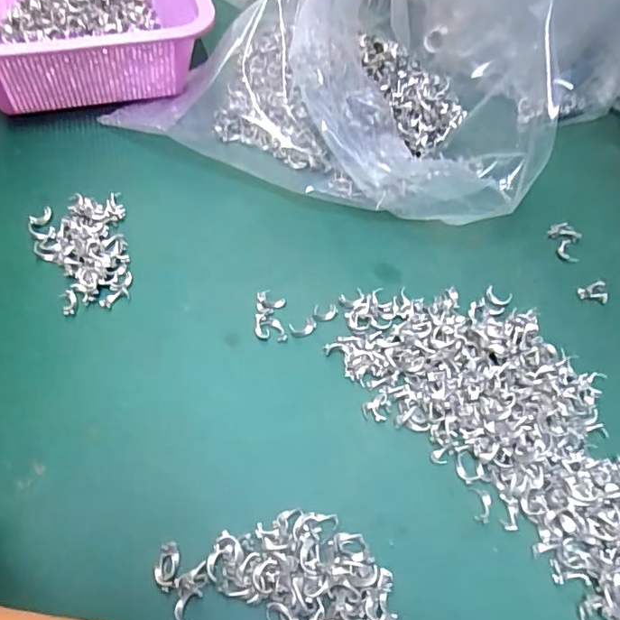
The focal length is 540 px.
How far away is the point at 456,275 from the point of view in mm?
428

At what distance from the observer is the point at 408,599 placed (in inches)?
11.62

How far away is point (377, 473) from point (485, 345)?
0.118 meters

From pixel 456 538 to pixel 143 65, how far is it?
0.471 meters

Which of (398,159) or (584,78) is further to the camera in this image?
(584,78)

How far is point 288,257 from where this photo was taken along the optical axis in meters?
0.415

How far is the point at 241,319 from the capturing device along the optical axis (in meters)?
0.385

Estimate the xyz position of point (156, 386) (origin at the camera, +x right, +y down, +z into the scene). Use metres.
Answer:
(-0.102, 0.051, 0.350)

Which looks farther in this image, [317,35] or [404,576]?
[317,35]

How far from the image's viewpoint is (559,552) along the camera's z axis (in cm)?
31.7

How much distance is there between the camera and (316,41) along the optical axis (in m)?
0.437

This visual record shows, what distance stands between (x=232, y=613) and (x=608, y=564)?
0.691 ft

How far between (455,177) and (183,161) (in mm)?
226

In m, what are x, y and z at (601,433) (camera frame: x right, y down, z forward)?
(0.188, 0.082, 0.366)

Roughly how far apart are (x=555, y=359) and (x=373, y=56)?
11.03 inches

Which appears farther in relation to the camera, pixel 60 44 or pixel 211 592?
pixel 60 44

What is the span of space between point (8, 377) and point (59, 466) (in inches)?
2.72

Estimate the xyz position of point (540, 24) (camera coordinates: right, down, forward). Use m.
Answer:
(0.159, -0.198, 0.402)

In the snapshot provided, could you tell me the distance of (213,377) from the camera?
35.8cm

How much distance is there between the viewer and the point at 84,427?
0.328 meters

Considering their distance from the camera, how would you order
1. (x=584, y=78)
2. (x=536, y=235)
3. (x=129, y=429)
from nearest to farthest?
(x=129, y=429)
(x=536, y=235)
(x=584, y=78)

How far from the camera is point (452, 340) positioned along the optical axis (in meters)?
0.382

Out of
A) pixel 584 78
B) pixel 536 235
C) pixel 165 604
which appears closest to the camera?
pixel 165 604
